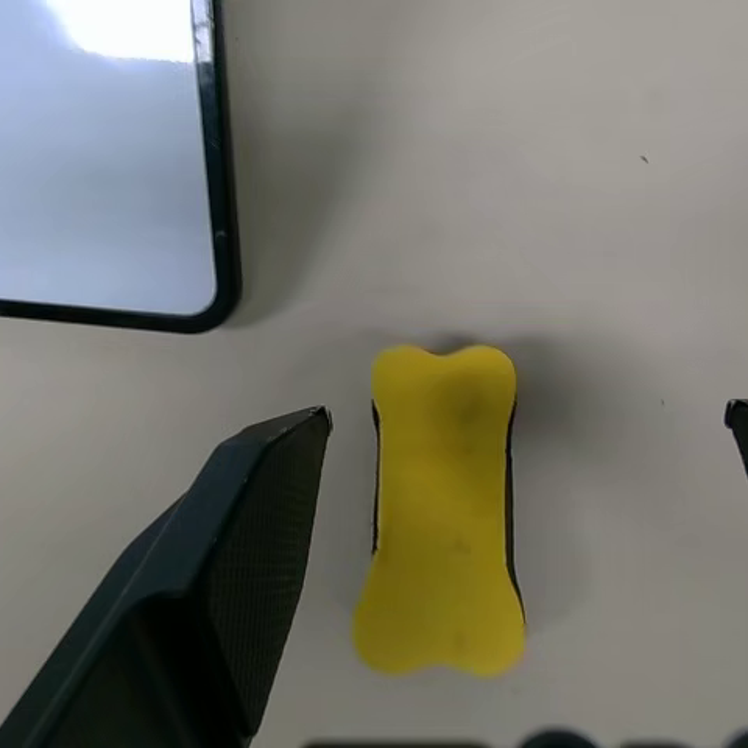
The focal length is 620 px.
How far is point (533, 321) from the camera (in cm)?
16.1
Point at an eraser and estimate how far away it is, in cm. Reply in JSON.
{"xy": [441, 510], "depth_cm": 13.9}
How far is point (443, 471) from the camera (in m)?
0.140
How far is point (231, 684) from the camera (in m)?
0.064
